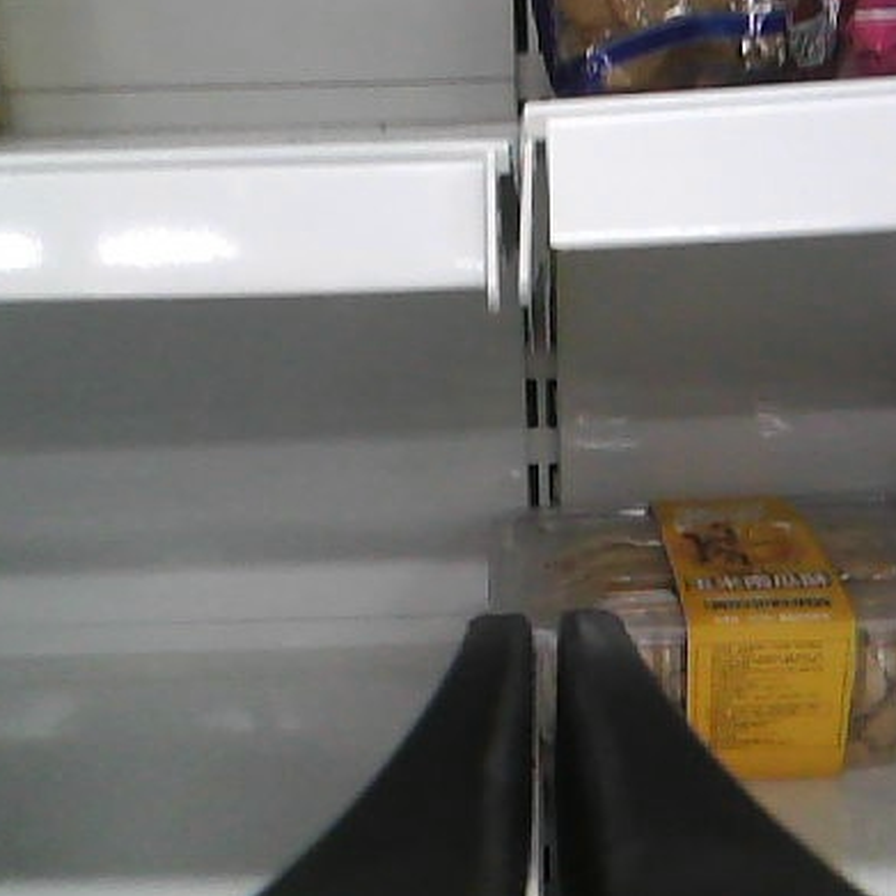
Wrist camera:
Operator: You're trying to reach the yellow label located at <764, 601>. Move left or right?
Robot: right
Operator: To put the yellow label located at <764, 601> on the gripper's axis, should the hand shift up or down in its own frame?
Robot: down
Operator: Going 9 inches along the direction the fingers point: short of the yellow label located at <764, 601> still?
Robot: yes
